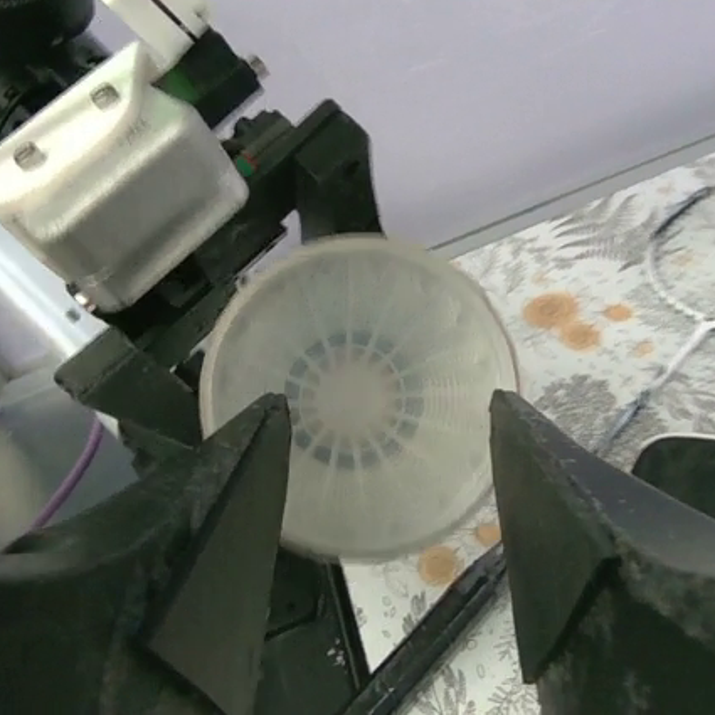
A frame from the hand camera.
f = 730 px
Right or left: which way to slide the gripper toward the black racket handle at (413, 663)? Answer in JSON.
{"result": "right"}
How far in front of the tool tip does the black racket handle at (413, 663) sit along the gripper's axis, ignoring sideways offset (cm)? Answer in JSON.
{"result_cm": 3.2}
